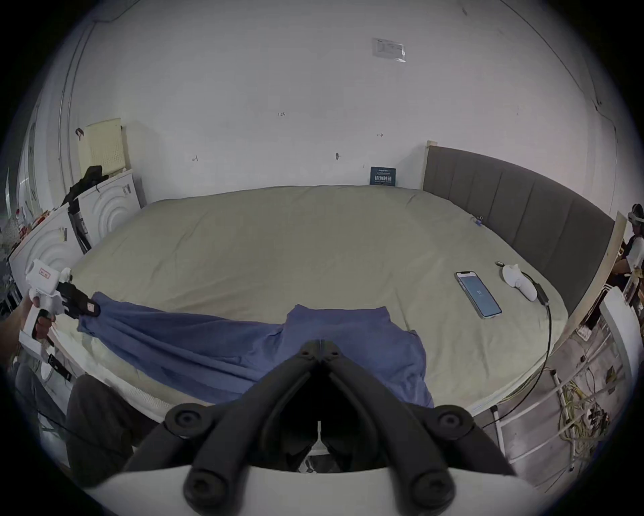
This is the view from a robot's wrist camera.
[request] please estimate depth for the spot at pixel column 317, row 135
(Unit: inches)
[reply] The spot at pixel column 317, row 135 sits about 39.5 inches away.
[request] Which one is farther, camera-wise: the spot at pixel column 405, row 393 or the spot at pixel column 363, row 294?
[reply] I'd go with the spot at pixel column 363, row 294.
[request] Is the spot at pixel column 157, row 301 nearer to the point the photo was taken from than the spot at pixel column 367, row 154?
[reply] yes
